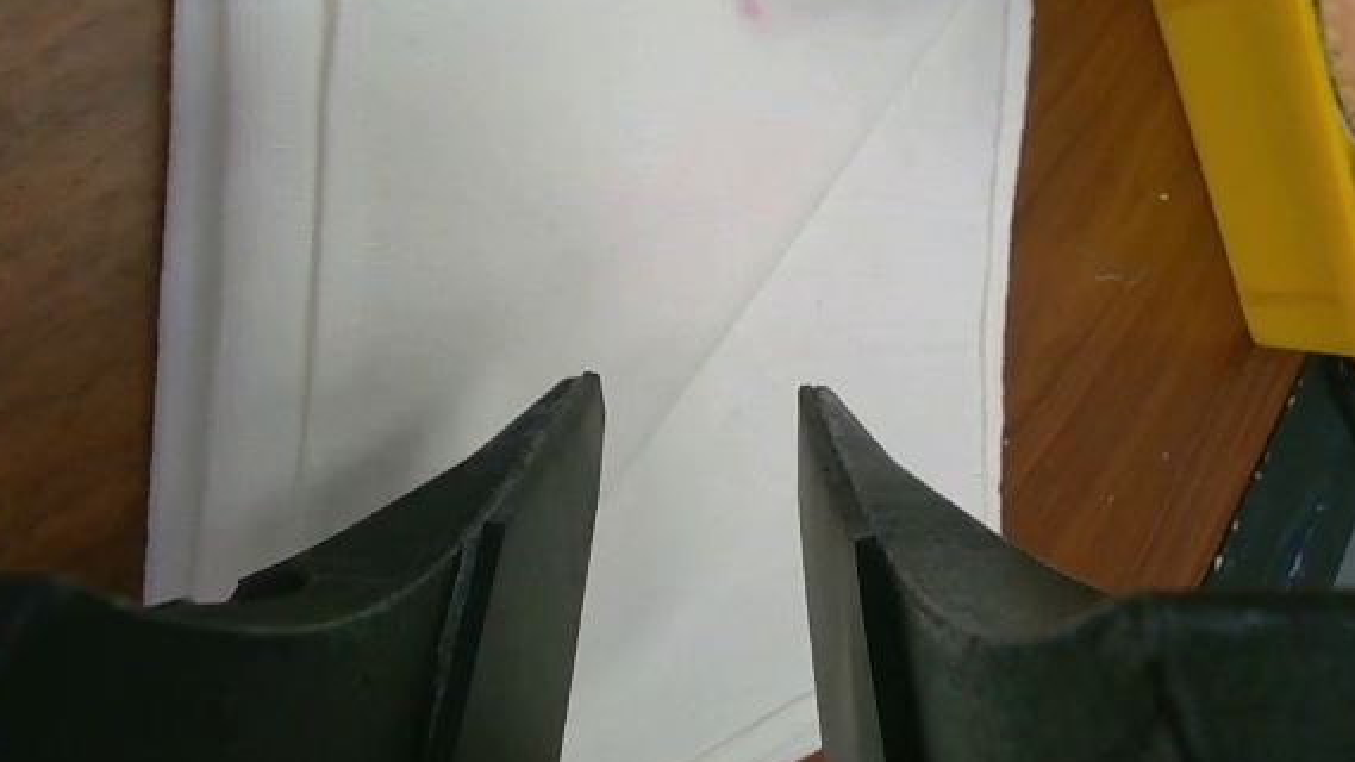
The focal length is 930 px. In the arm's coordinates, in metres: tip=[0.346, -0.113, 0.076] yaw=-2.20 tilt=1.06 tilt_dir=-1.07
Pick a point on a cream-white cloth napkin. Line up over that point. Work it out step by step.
Cream-white cloth napkin: at (577, 70)
Going straight down, the gripper lands at: (516, 379)
Error right in the image: about 0.012 m
Error up in the image: about 0.070 m
Image right, in the arm's axes = (cos(yaw), sin(yaw)) = (cos(-2.20), sin(-2.20)) = (-0.589, -0.808)
Image up, in the arm's axes = (-sin(yaw), cos(yaw)) = (0.808, -0.589)
Move = error right * image right + error up * image up = 0.012 * (-0.589, -0.808) + 0.070 * (0.808, -0.589) = (0.049, -0.051) m
New position = tip + move = (0.346, -0.113) + (0.049, -0.051) = (0.395, -0.164) m
Length of the move = sqrt(0.049^2 + (-0.051)^2) = 0.071 m
Already lined up (within 0.02 m)? 0.071 >= 0.02, so no
